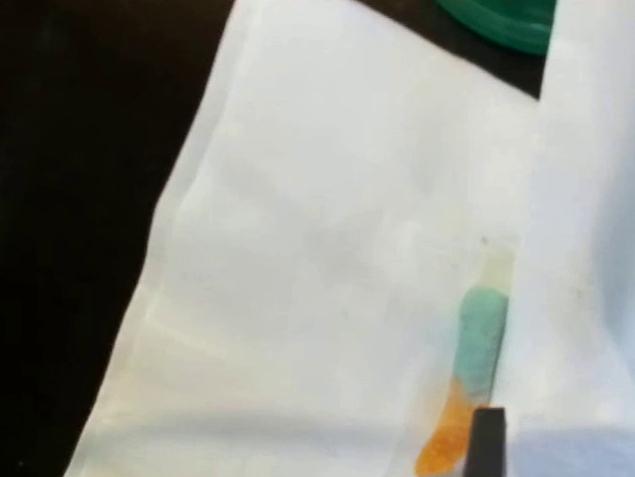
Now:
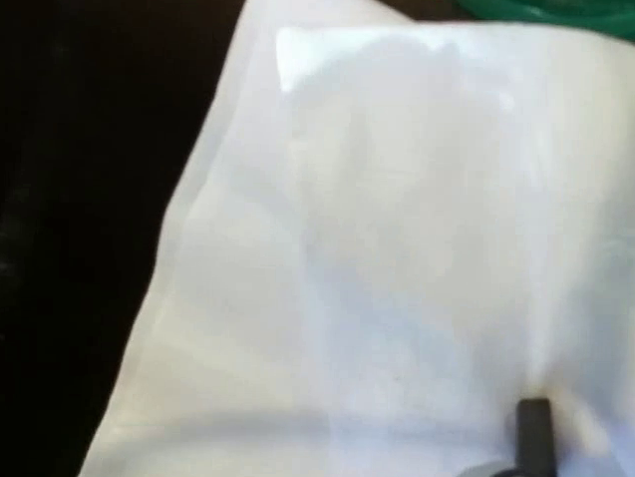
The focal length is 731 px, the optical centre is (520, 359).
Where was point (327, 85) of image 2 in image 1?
[317, 80]
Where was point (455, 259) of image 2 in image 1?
[435, 246]
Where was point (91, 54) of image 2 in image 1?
[80, 41]
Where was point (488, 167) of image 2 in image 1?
[468, 161]
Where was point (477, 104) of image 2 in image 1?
[459, 103]
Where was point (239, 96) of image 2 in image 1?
[230, 87]
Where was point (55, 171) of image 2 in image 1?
[38, 154]
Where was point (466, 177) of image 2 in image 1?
[447, 169]
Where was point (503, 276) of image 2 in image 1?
[480, 262]
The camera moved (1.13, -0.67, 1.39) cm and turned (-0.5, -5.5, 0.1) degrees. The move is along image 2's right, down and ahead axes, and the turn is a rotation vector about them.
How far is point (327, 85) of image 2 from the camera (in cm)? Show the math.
In image 1: (317, 80)
Lens distortion: small
Without the rotation = (317, 80) rotated by (0.5, 5.5, -0.1) degrees = (390, 79)
Shift in x = 390 - 327 = 63 px
Pixels from centre = 390 - 520 = -130 px
Depth = (focal length * move right - pixels from centre * move ahead) / shift = (731 * 1.13 - (-130) * 1.39) / 63 = (826.03 - (-180.7)) / 63 = 1006.73 / 63 = 16.0 cm
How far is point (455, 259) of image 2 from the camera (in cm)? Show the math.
In image 1: (435, 246)
Lens distortion: small
Without the rotation = (435, 246) rotated by (0.5, 5.5, -0.1) degrees = (505, 240)
Shift in x = 505 - 455 = 50 px
Pixels from centre = 505 - 520 = -15 px
Depth = (focal length * move right - pixels from centre * move ahead) / shift = (731 * 1.13 - (-15) * 1.39) / 50 = (826.03 - (-20.85)) / 50 = 846.88 / 50 = 16.9 cm
